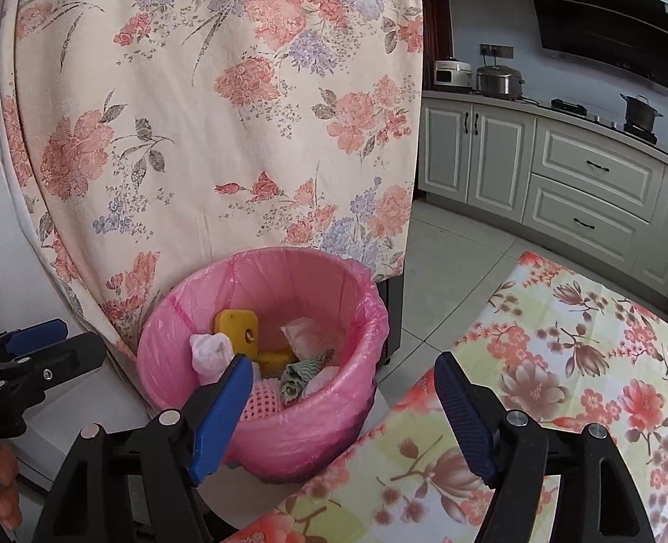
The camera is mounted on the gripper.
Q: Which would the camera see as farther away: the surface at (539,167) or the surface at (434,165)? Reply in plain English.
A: The surface at (434,165) sits farther back.
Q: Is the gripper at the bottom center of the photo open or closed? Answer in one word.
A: Open
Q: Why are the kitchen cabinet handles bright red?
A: The handles on the kitchen cabinets are actually black, not bright red.
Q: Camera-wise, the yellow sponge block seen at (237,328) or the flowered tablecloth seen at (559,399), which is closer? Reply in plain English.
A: The flowered tablecloth is the nearer one.
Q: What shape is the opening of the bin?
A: The opening of the bin is round.
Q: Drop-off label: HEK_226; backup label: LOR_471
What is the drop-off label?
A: The drop-off label is HEK_226.
